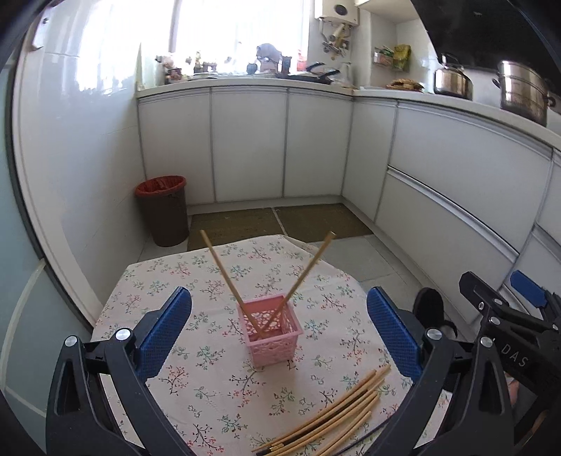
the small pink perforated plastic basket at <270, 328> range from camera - 33 cm.
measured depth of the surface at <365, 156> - 109 cm.
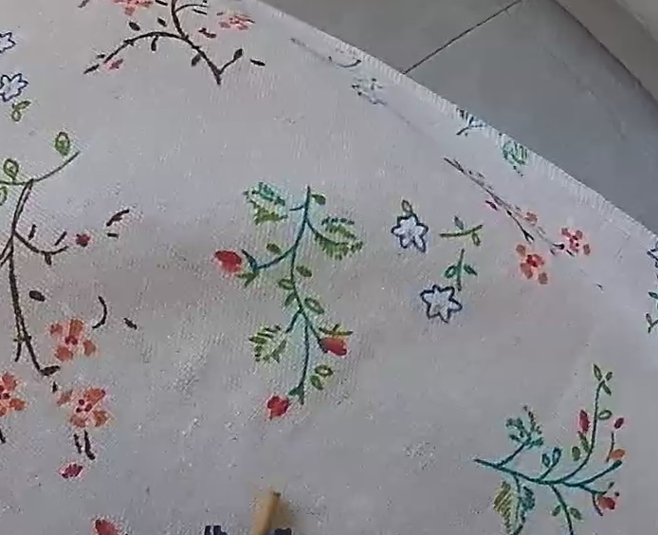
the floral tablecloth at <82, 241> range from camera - 13 cm.
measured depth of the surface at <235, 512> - 12 cm.
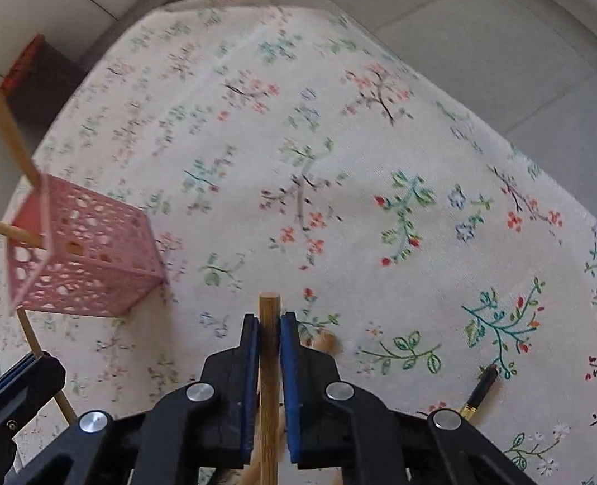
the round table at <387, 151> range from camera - 20 cm.
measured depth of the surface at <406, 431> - 7 cm.
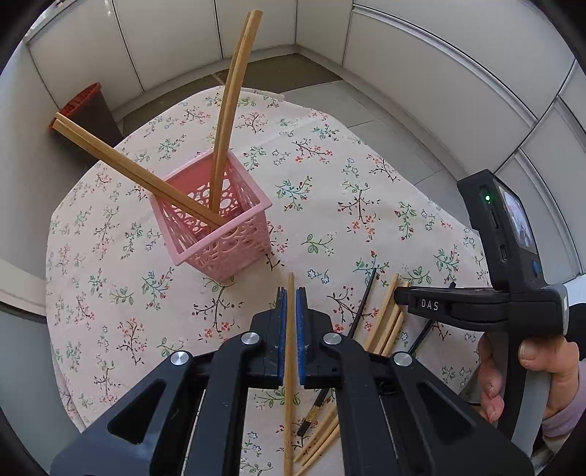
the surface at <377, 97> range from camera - 74 cm.
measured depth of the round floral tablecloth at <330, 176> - 29 cm.
